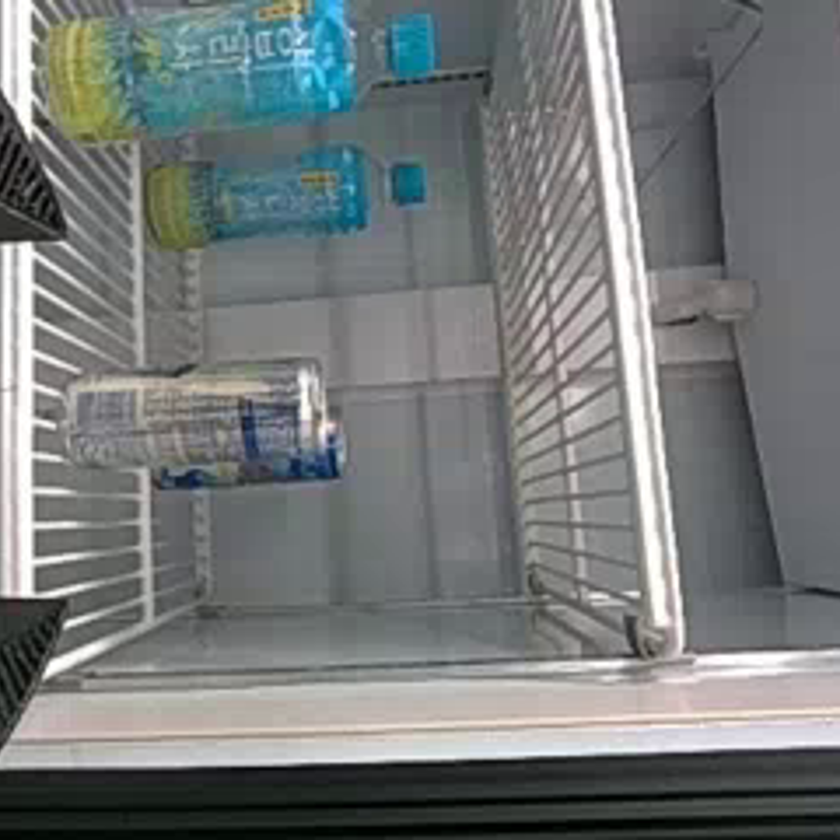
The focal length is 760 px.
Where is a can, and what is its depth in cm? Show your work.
Pixel: (236, 411)
Edges: (63, 425), (322, 406)
Size in the image = √((322 − 63)² + (425 − 406)²) = 260 px
Actual size ≈ 13.4 cm
Distance from the camera = focal length × actual size ÷ size in the image = 760 × 13.4 ÷ 260 = 39.2 cm
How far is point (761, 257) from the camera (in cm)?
59.1
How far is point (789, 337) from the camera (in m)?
0.559
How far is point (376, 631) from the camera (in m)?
0.502
